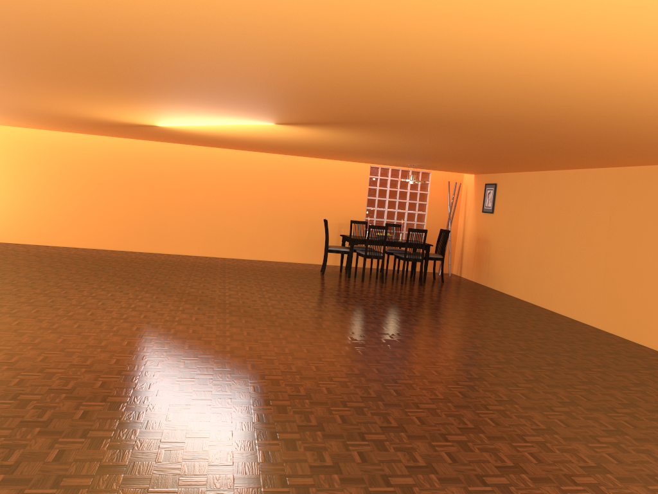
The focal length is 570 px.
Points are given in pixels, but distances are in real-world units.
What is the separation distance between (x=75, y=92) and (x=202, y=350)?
2.08 meters

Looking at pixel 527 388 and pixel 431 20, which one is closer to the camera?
pixel 431 20

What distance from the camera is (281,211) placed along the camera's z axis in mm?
9318

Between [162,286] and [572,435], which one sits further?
[162,286]

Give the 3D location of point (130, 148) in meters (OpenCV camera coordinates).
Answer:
(-3.06, -1.52, 8.80)

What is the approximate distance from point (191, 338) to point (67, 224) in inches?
218

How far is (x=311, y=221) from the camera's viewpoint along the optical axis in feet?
30.9

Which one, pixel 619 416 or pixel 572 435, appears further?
pixel 619 416

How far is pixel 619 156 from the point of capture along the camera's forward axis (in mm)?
5012

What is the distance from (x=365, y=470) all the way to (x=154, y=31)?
6.51 feet

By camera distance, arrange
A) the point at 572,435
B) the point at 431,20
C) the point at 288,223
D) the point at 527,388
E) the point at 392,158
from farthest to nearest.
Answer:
the point at 288,223
the point at 392,158
the point at 527,388
the point at 572,435
the point at 431,20

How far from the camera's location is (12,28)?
7.90ft

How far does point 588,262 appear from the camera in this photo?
6.32m

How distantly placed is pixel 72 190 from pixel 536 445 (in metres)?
7.91

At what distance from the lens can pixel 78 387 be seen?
3.04 metres

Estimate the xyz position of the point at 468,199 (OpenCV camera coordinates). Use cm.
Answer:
(234, -80, 958)

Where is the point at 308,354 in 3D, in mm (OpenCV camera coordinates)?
(-150, 767, 4086)

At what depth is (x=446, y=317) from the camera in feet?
19.4

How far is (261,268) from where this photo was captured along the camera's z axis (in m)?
8.37

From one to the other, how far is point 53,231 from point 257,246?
3.12 meters

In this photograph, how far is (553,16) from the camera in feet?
5.48

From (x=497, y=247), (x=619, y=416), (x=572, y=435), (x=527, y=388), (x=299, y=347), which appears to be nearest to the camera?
(x=572, y=435)

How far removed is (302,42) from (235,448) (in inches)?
68.0
